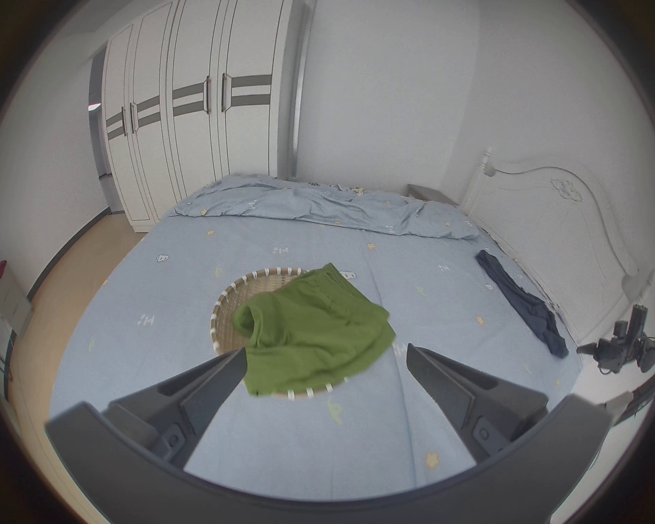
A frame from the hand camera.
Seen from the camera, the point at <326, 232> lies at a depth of 68 centimeters.
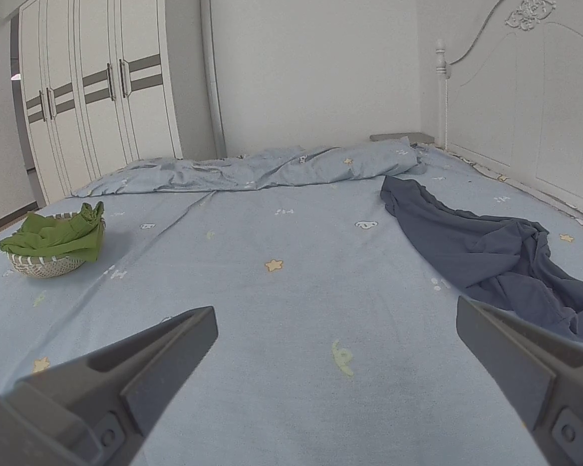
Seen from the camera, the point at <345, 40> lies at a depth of 148 centimeters.
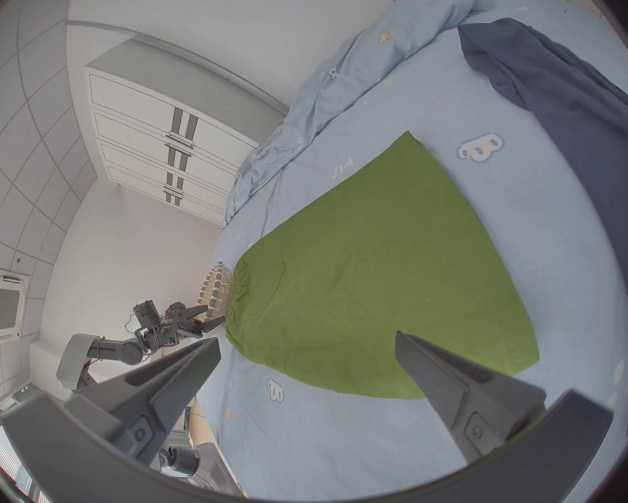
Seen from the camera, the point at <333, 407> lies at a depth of 19 centimeters.
